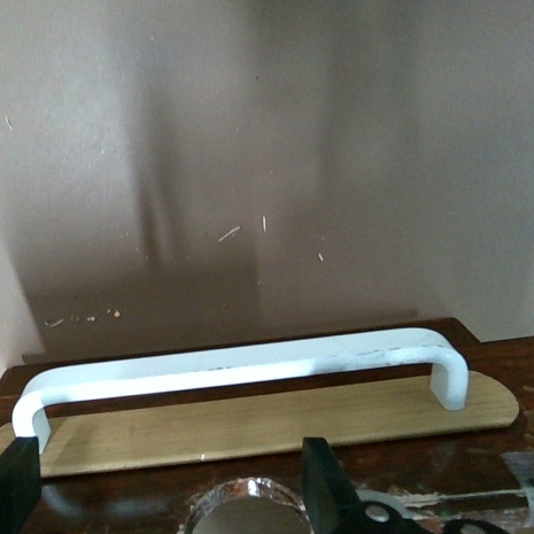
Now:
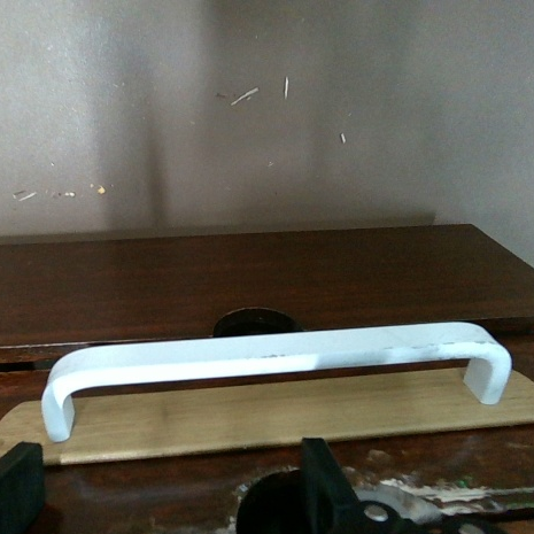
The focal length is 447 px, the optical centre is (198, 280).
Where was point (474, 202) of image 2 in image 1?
[452, 297]
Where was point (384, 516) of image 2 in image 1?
on the gripper
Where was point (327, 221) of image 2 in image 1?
[316, 323]
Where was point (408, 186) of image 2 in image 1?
[386, 289]
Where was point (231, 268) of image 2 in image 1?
hidden
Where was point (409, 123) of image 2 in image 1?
[378, 239]
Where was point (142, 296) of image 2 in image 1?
hidden
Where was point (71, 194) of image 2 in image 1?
[92, 319]
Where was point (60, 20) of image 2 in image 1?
[73, 194]
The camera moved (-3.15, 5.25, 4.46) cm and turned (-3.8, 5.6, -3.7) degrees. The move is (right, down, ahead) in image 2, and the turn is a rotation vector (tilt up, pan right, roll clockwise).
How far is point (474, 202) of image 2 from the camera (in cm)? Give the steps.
Same point in image 1: (452, 297)
Lens distortion: small
Without the rotation = (452, 297) rotated by (3.8, -5.6, 3.7) degrees = (396, 281)
Shift in y = 281 - 202 = 79 px
Pixels from centre = 281 - 280 = 1 px
Depth = (focal length * move down - pixels from centre * move ahead) / shift = (447 * 5.25 - 1 * 4.46) / 79 = (2346.75 - 4.46) / 79 = 2342.29 / 79 = 29.6 cm
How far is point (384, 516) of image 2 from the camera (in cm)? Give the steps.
Same point in image 1: it moves with the camera, so can't triangulate
Estimated depth: about 10.2 cm
